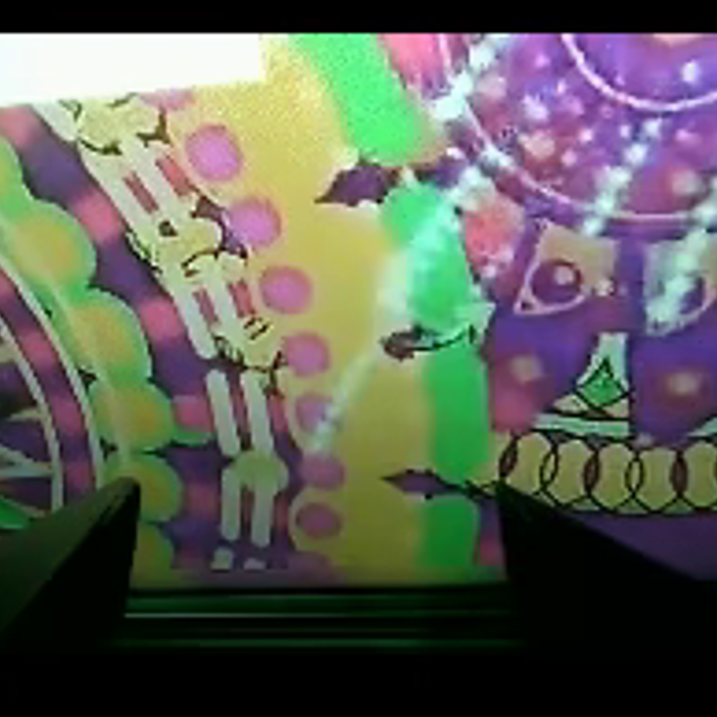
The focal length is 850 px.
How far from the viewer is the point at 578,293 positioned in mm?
289

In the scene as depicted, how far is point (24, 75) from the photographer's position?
26.4cm

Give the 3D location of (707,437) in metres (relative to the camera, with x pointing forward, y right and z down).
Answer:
(0.314, 0.124, 0.029)

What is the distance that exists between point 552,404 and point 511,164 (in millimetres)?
91

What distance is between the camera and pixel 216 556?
1.195 ft

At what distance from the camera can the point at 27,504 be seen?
1.172 ft

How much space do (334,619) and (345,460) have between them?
90mm

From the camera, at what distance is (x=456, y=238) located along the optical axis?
28.2 centimetres

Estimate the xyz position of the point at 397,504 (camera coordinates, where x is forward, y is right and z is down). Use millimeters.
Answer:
(341, 16, 59)

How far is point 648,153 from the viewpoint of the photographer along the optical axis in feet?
0.865

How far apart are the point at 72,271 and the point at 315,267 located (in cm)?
8.8

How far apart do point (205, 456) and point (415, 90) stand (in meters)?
0.163

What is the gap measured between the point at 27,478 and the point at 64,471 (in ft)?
0.060

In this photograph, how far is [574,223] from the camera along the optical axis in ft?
0.907

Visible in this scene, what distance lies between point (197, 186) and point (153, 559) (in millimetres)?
176

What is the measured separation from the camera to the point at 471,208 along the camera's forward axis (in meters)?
0.276

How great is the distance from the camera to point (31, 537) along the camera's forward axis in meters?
0.128

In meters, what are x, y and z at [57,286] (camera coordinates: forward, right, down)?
(0.301, -0.109, -0.026)
